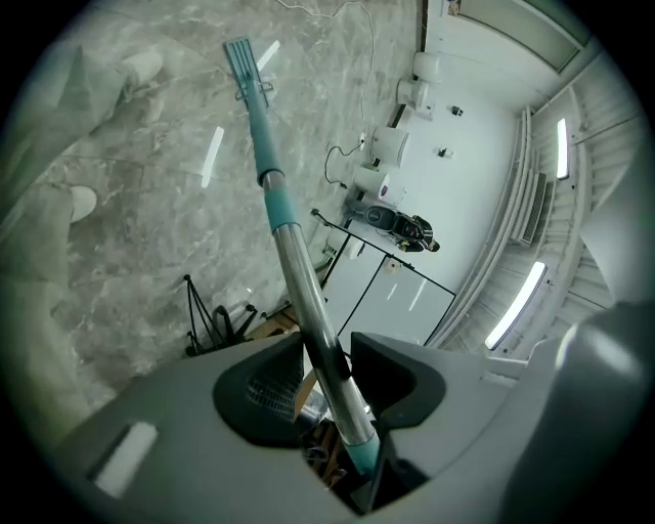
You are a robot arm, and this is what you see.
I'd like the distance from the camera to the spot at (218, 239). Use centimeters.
In camera coordinates, the spot at (218, 239) has a depth of 69.3 centimeters.

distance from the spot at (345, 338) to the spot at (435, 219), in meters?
distance from the spot at (345, 338) to the spot at (435, 219) is roughly 2.437 meters

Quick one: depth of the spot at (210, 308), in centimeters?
The estimated depth of the spot at (210, 308) from the camera is 83.8 centimeters.

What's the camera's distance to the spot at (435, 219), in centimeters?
From the lens, the spot at (435, 219) is about 233.7 centimeters away.

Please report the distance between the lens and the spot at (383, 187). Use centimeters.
Looking through the camera, the spot at (383, 187) is about 199.8 centimeters away.

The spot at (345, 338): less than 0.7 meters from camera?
no

